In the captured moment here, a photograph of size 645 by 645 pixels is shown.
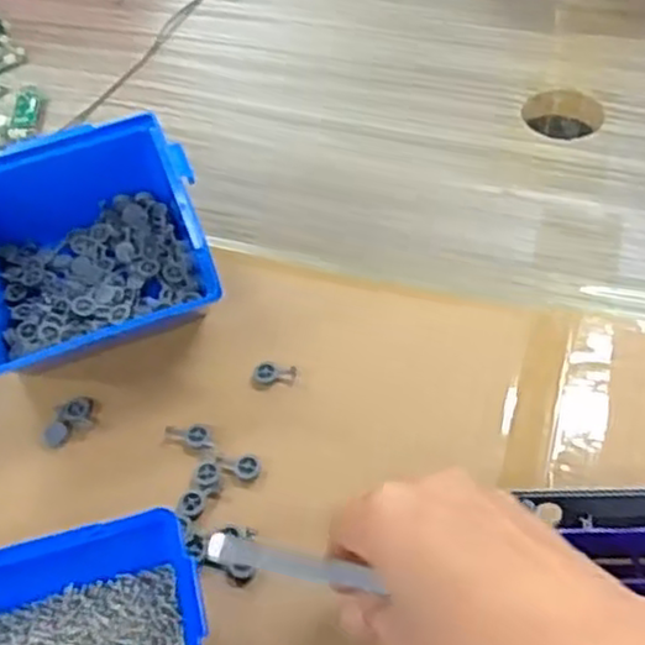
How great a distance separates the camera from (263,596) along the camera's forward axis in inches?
13.56

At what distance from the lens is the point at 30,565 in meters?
0.321

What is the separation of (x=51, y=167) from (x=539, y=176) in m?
0.287

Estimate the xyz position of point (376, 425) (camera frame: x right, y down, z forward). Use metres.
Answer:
(0.025, 0.049, 0.394)

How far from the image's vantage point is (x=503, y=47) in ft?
1.976

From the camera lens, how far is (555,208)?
1.588 ft

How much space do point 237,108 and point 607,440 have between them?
338mm

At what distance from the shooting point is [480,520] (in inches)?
9.90

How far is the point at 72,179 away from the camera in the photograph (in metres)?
0.463

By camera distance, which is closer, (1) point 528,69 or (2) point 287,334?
(2) point 287,334

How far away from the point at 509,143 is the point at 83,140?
0.863 ft

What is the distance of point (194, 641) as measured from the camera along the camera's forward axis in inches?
11.44

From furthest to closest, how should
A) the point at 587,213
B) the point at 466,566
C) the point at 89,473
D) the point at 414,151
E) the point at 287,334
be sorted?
the point at 414,151
the point at 587,213
the point at 287,334
the point at 89,473
the point at 466,566

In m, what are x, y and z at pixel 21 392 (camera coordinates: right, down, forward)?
(-0.152, 0.035, 0.416)

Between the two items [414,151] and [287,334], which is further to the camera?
[414,151]

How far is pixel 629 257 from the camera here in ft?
1.486

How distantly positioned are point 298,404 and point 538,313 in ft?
0.436

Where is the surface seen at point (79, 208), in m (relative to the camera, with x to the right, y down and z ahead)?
(-0.141, -0.067, 0.477)

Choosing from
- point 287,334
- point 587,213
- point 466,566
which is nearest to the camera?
point 466,566

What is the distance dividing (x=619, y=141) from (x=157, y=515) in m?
0.371

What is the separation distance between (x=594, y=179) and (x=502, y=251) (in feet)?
0.267

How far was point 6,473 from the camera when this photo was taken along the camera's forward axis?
0.390 metres
